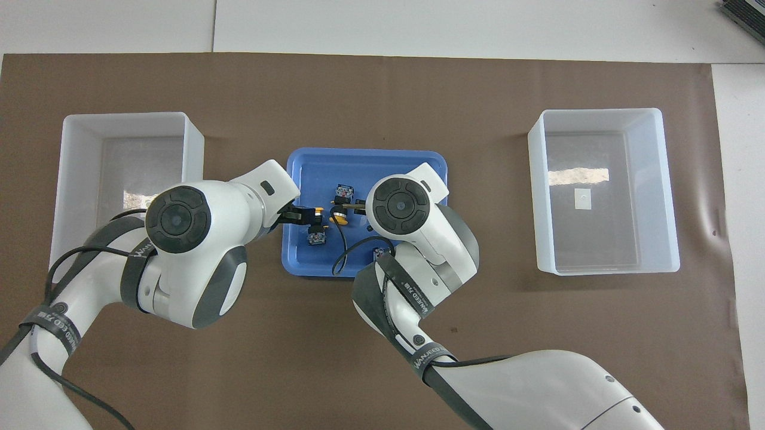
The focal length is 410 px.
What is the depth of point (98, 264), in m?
0.463
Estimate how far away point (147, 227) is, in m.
0.432
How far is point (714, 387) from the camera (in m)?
0.844
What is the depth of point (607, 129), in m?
0.899
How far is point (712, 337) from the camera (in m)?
0.854
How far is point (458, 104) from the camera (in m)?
0.923
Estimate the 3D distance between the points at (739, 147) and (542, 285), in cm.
54.2
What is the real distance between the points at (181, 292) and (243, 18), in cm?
73.1
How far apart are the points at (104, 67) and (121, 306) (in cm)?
53.7
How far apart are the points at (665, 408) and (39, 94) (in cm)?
150.5
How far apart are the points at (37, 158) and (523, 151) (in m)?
1.062
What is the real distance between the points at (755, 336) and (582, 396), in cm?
77.8
